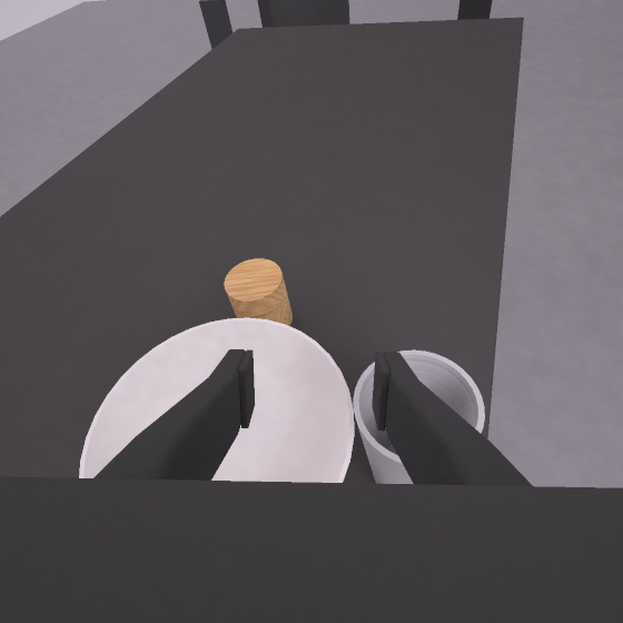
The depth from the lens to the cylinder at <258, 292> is 34.3 cm.
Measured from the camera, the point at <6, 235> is 55.5 cm away.
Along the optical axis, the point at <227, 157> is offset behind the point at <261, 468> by 31.8 cm.
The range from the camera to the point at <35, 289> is 47.2 cm.
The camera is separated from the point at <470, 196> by 48.2 cm.
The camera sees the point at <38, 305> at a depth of 45.4 cm.
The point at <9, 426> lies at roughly 35.5 cm from the camera.
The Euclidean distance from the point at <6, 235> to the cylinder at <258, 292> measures 44.1 cm.
